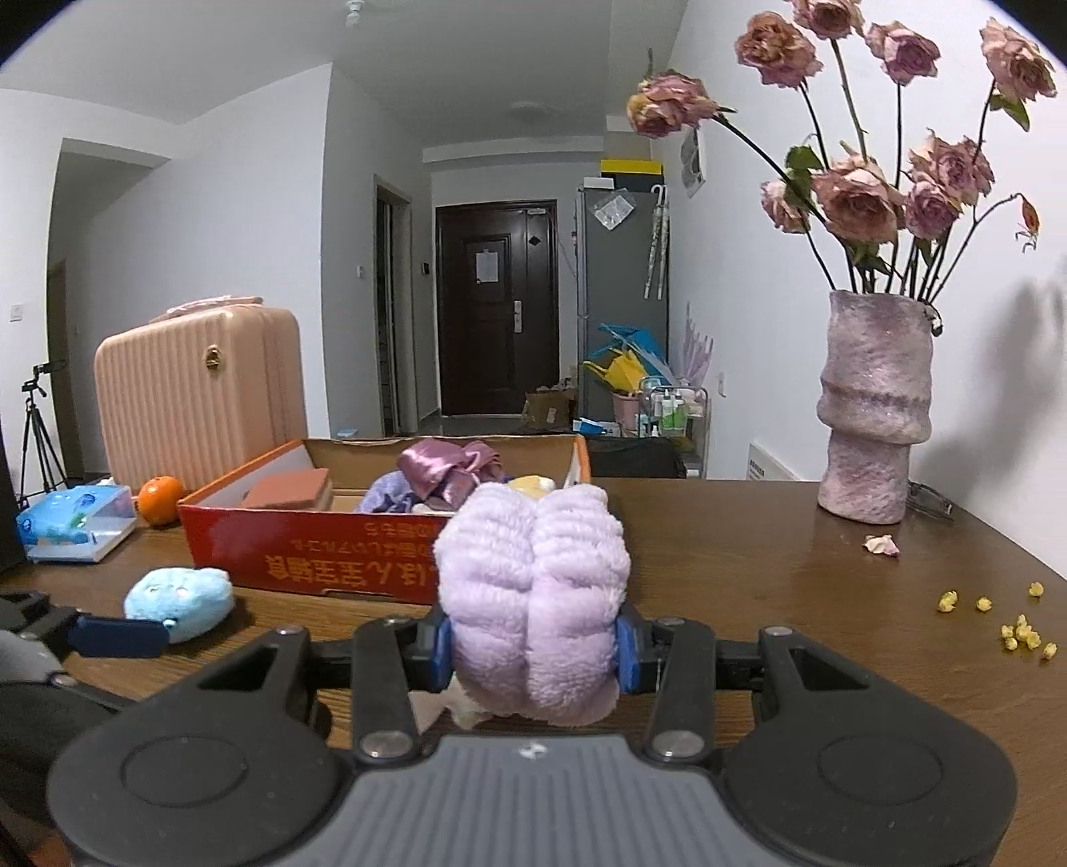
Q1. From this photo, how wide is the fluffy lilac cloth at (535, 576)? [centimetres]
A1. 4.3

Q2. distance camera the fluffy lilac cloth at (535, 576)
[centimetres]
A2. 12.0

